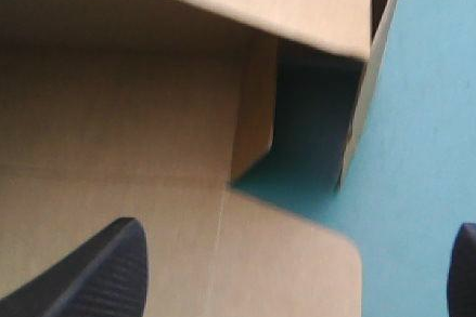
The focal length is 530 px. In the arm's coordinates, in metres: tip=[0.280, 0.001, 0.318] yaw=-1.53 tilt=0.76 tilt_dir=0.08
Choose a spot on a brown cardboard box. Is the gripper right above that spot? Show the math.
Brown cardboard box: pixel (56, 123)
Spot straight below the gripper: (304, 313)
Offset right in the image ≈ -0.181 m
Offset up in the image ≈ 0.126 m
Image right, in the arm's axes = (cos(yaw), sin(yaw)) = (cos(-1.53), sin(-1.53)) = (0.041, -0.999)
Image up, in the arm's axes = (-sin(yaw), cos(yaw)) = (0.999, 0.041)
Move = offset right * image right + offset up * image up = -0.181 * (0.041, -0.999) + 0.126 * (0.999, 0.041) = (0.118, 0.186) m
Goal = tip + move = (0.280, 0.001) + (0.118, 0.186) = (0.398, 0.187) m
Distance to move = sqrt(0.118^2 + 0.186^2) = 0.220 m
Lined up (within 0.02 m)? 0.220 >= 0.02, so no
